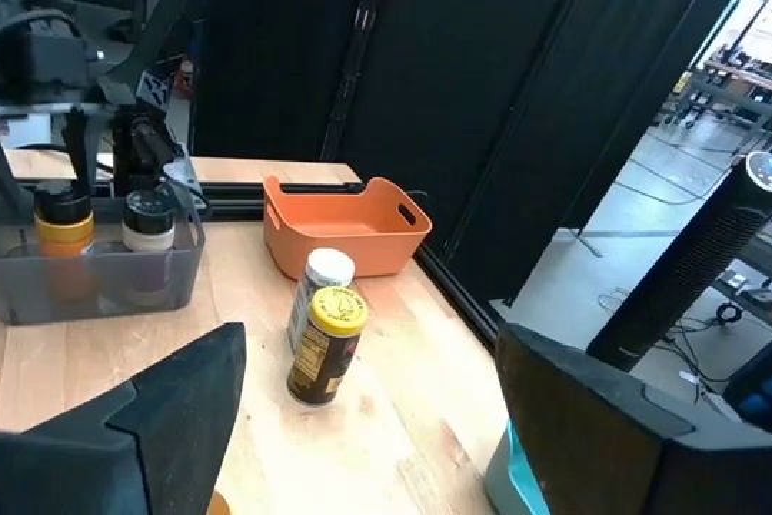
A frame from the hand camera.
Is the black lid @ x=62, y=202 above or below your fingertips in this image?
In the image, the black lid @ x=62, y=202 is above the fingertips.
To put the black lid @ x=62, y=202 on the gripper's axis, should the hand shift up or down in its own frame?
It's down in the gripper's frame.
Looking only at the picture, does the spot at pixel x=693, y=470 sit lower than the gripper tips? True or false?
True.
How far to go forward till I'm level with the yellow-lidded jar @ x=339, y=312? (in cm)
About 24.4 centimetres, forward only.
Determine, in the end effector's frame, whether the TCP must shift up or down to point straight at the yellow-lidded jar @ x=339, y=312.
Move down.
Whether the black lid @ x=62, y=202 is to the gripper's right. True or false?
false
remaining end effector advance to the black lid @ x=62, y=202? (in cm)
28.0 centimetres or so.
